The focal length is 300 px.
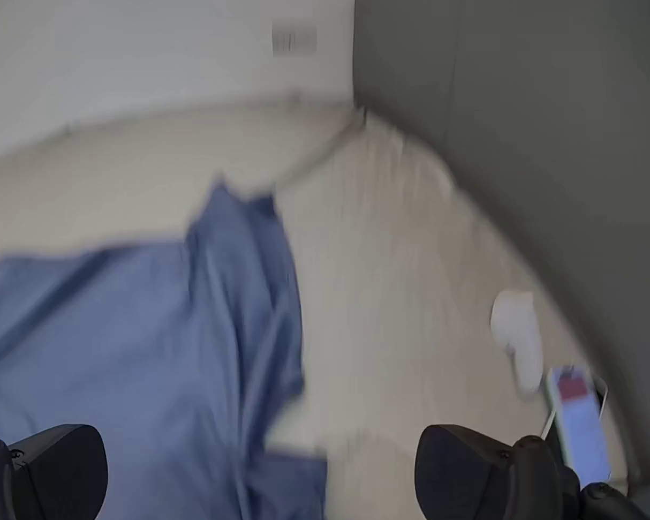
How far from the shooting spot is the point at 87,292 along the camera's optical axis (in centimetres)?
33.1

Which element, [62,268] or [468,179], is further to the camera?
[468,179]

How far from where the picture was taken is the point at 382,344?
328 millimetres

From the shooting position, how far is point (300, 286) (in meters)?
0.38

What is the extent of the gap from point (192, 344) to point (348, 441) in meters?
0.19

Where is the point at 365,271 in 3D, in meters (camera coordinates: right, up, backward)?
(0.056, -0.015, -0.413)

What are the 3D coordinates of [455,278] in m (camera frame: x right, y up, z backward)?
(0.192, -0.022, -0.425)

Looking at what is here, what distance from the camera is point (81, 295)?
0.33 m

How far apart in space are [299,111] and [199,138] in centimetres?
40.1

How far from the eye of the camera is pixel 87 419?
20.6 centimetres

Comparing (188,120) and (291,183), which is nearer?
(291,183)

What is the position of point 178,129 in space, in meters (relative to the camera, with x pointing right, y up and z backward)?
(-0.456, 0.444, -0.866)

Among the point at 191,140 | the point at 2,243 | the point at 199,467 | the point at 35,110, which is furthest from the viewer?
the point at 35,110

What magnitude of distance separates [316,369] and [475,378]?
182 mm

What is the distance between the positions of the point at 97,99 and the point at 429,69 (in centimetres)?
131.4

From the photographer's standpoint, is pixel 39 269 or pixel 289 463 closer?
pixel 289 463

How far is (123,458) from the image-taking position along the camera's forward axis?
0.619ft

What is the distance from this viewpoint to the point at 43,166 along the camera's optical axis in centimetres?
71.5

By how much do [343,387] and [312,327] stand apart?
0.257 feet

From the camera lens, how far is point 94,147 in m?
0.80

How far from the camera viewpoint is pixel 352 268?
416 mm

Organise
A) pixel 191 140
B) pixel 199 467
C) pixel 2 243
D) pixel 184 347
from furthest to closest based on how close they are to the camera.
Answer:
pixel 191 140 > pixel 2 243 > pixel 184 347 > pixel 199 467

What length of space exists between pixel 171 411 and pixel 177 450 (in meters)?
0.04
